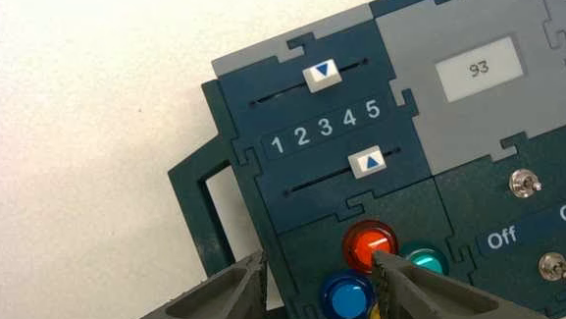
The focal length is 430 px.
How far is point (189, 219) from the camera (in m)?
0.246
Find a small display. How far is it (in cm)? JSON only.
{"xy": [479, 70], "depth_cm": 24.7}
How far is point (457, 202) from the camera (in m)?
0.249
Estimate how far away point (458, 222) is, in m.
0.249
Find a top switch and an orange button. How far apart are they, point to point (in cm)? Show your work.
Top switch: pixel (523, 184), depth ≈ 24.8 cm
Orange button: pixel (364, 241), depth ≈ 23.9 cm
Gap across the image ≈ 10.0 cm
Depth gap = 24.8 − 23.9 = 0.9 cm
Total distance = √(gap across the image² + depth gap²) = √(10.0² + 0.9²) = 10.0 cm
